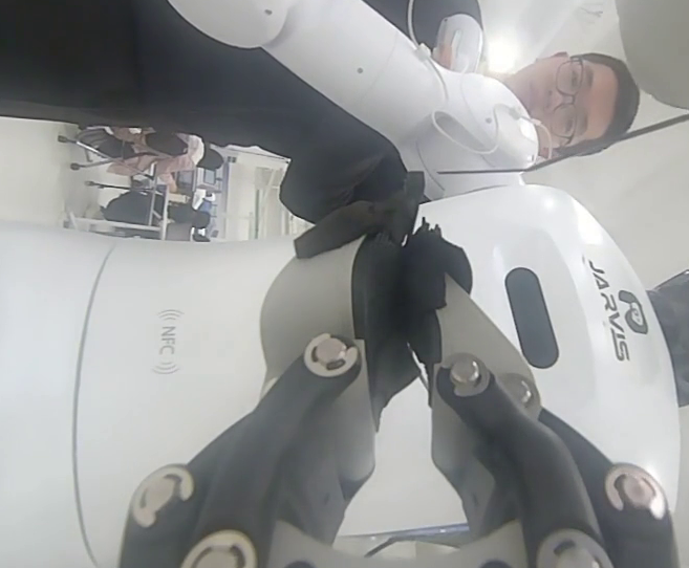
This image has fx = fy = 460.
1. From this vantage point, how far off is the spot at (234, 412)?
About 0.276 m.
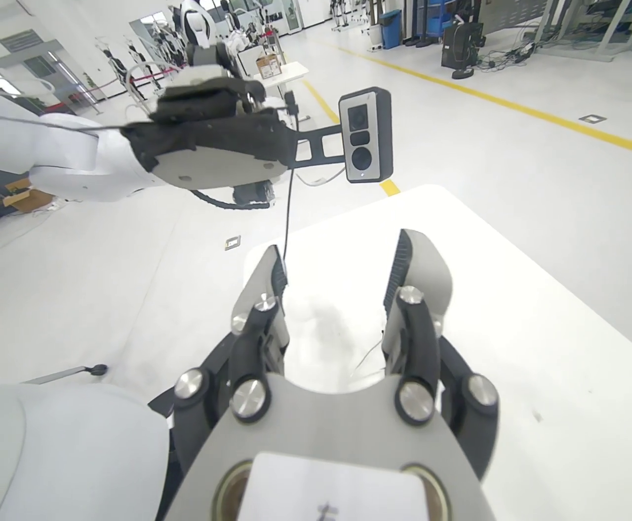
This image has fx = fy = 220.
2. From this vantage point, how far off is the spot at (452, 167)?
About 1.788 m.
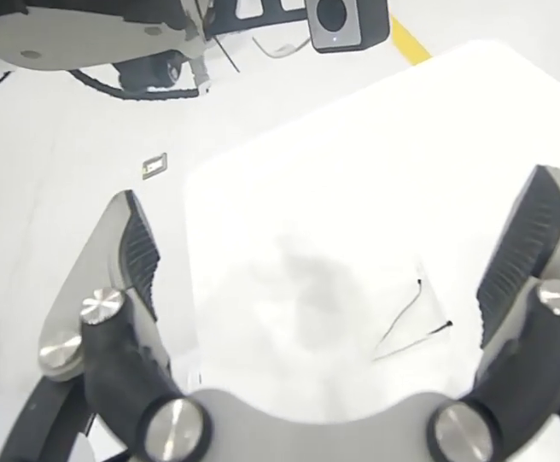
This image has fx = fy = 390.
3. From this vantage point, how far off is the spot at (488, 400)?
About 0.064 m.
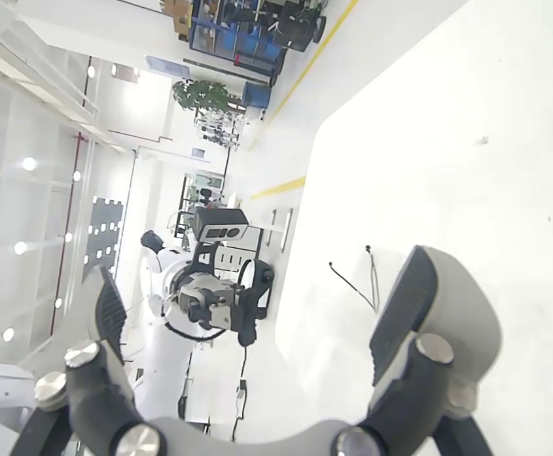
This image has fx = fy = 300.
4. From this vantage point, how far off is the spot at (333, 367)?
About 0.466 m.
